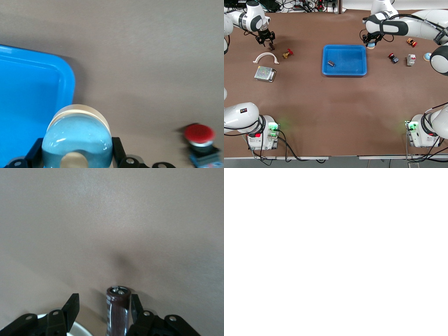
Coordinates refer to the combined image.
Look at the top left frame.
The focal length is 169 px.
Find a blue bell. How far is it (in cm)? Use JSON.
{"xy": [77, 143], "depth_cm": 12.0}
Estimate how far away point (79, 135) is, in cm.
12.2
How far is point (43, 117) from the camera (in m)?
0.27
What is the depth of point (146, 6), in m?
0.23
